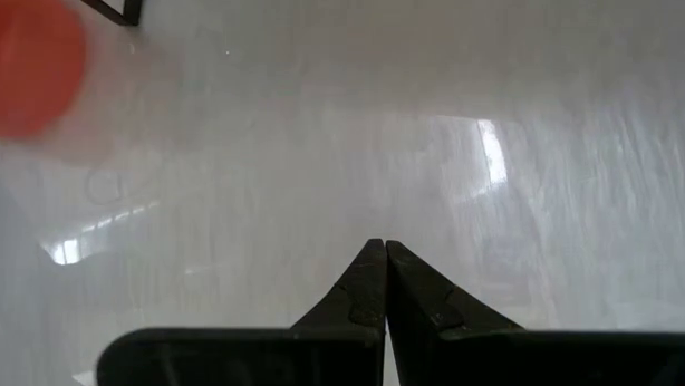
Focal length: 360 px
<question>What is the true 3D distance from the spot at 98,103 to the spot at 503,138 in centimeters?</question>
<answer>About 22.7 cm</answer>
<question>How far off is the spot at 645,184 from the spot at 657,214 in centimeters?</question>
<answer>About 1.4 cm</answer>
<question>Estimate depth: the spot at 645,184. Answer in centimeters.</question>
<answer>About 15.9 cm</answer>
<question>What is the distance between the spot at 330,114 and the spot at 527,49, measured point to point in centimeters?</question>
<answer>About 10.2 cm</answer>
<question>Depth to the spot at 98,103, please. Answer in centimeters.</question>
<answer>About 21.3 cm</answer>
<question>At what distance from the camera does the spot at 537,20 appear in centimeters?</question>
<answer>About 17.1 cm</answer>
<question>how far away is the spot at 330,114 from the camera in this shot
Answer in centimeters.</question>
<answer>About 18.8 cm</answer>
